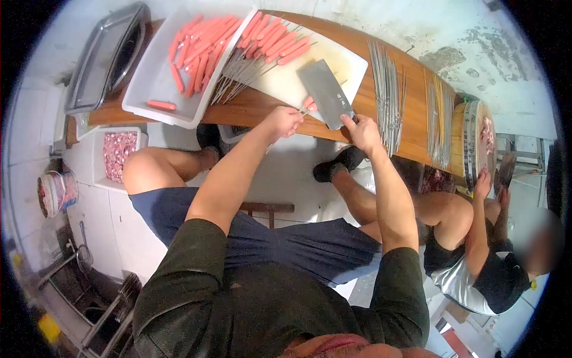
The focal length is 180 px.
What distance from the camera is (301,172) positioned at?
818 millimetres

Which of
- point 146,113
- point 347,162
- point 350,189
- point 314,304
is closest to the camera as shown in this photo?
point 314,304

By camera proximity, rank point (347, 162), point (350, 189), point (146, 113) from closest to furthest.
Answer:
point (146, 113)
point (350, 189)
point (347, 162)

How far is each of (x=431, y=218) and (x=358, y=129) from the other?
0.51m

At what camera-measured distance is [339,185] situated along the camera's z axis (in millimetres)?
667

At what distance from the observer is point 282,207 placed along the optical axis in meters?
0.83

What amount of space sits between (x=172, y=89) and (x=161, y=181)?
0.31 meters

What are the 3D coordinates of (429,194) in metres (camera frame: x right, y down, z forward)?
(0.787, 0.046, 0.724)

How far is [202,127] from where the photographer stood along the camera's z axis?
28.43 inches

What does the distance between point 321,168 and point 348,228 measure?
1.246 feet

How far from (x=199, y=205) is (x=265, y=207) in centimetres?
53.8

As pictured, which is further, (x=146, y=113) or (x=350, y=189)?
(x=350, y=189)

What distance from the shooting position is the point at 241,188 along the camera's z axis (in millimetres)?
363

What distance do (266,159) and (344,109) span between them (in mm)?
444

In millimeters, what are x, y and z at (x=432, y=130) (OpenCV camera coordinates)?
(588, -214, 499)

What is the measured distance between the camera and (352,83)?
1.456 feet

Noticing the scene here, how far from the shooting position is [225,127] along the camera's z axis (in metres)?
0.63

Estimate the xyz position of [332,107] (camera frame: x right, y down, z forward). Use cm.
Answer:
(13.8, -20.2, 43.3)

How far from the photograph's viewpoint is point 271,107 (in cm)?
47.2

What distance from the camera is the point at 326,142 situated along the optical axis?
793 mm

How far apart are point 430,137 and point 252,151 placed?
0.66 metres

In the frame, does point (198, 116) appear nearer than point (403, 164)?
Yes
